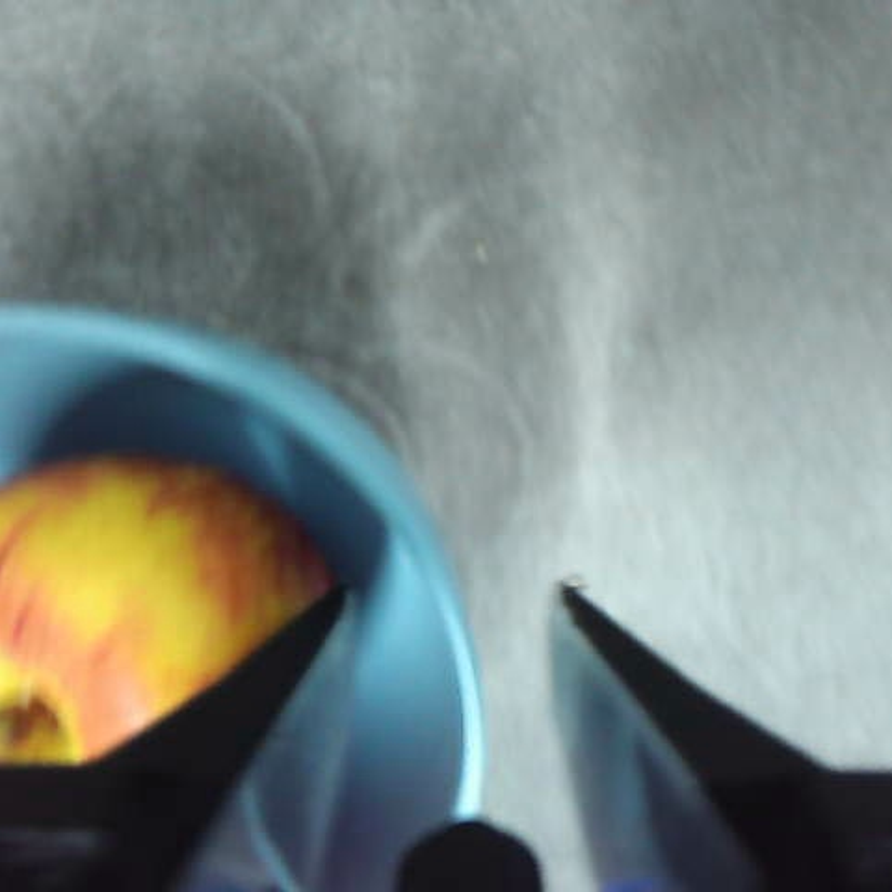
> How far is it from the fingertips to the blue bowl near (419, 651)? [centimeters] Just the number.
1.9
